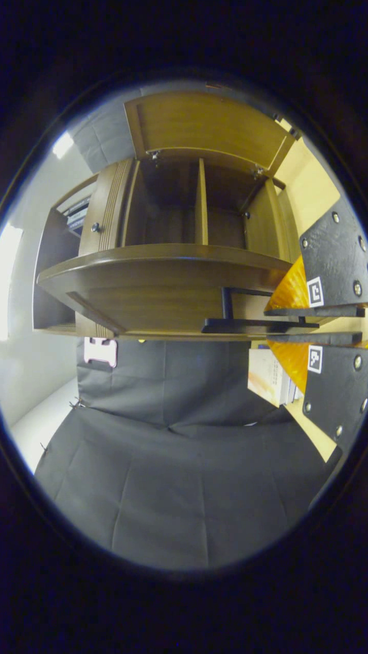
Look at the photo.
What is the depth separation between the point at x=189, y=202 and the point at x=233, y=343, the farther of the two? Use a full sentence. The front-to-back separation from the point at x=189, y=202 back to the point at x=233, y=343 is 380 mm.
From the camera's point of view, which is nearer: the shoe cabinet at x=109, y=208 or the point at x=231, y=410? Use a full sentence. The nearer to the camera, of the shoe cabinet at x=109, y=208 and the point at x=231, y=410, is the shoe cabinet at x=109, y=208.
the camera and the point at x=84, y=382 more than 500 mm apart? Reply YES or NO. YES.
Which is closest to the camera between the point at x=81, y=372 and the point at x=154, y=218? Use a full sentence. Between the point at x=81, y=372 and the point at x=154, y=218, the one closer to the camera is the point at x=154, y=218.
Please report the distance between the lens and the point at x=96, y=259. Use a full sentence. Seen from the camera, the point at x=96, y=259 lies at a depth of 100 mm.
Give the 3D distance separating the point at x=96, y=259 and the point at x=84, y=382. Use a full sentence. Between the point at x=96, y=259 and the point at x=84, y=382, the distance is 1382 mm.
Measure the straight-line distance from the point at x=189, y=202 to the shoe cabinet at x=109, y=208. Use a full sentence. Measured point to point, the point at x=189, y=202 and the shoe cabinet at x=109, y=208 are 489 mm apart.
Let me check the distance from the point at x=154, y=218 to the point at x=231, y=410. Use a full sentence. The distance from the point at x=154, y=218 to the point at x=231, y=410 is 1248 mm.
